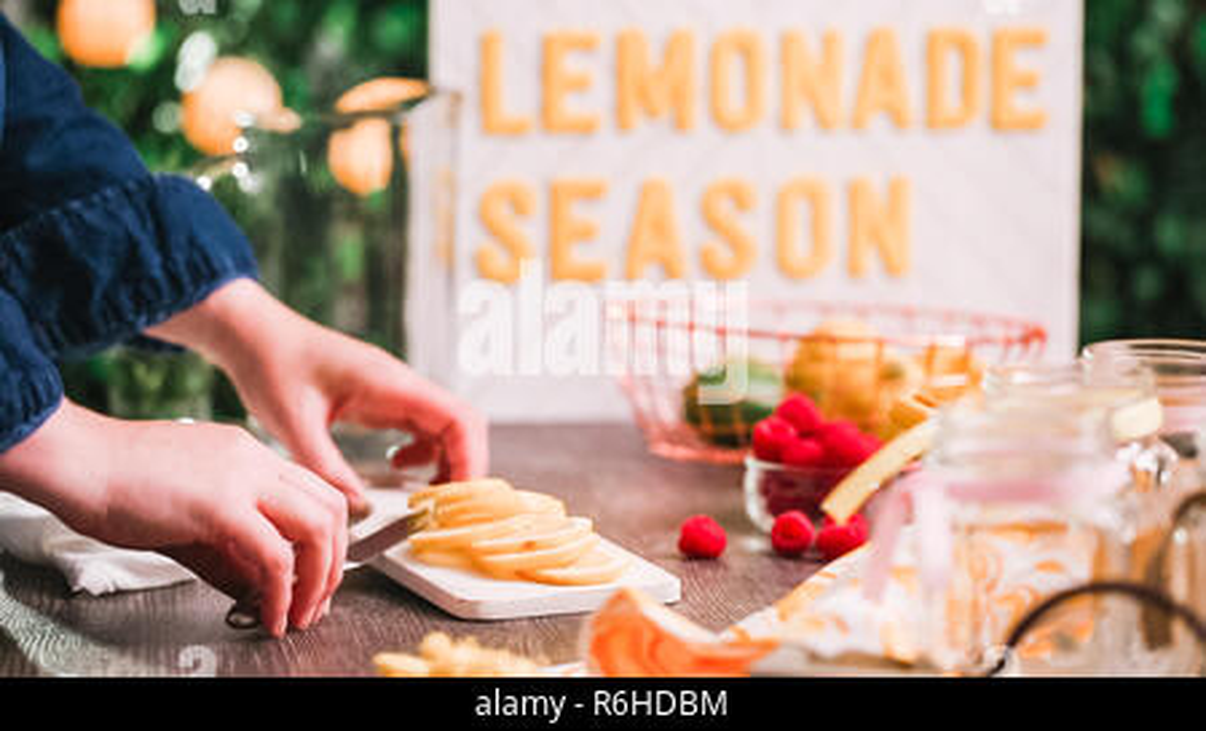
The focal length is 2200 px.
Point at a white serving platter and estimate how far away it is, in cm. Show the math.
Position in the image: (497, 590)
Opposite edges: (352, 536), (676, 601)
Span in pixels = sqrt((676 - 352)^2 + (601 - 536)^2) = 330 px
Actual span: about 15.7 cm
Depth = focal length * actual span / span in pixels = 2200 * 15.7 / 330 = 104.7 cm
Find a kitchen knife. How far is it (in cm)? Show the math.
Position in the image: (355, 555)
Opposite edges: (226, 622), (427, 512)
Span in pixels = sqrt((427 - 226)^2 + (622 - 512)^2) = 229 px
Actual span: about 11.4 cm
Depth = focal length * actual span / span in pixels = 2200 * 11.4 / 229 = 109.5 cm
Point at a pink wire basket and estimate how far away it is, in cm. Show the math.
Position in the image: (797, 365)
Opposite edges: (620, 381), (1043, 338)
Span in pixels = sqrt((1043 - 620)^2 + (381 - 338)^2) = 425 px
Actual span: about 28.5 cm
Depth = focal length * actual span / span in pixels = 2200 * 28.5 / 425 = 147.5 cm
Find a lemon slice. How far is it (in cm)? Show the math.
Position in the image: (537, 536)
Opposite edges: (470, 550), (590, 523)
Span in pixels = sqrt((590 - 470)^2 + (550 - 523)^2) = 123 px
Actual span: about 6.1 cm
Depth = focal length * actual span / span in pixels = 2200 * 6.1 / 123 = 109.1 cm
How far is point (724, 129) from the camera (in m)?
1.791
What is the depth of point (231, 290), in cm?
123.4
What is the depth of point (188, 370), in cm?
177.9
